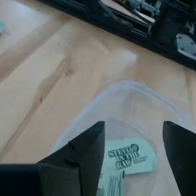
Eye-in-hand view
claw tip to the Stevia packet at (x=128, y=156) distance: 7.2 cm.
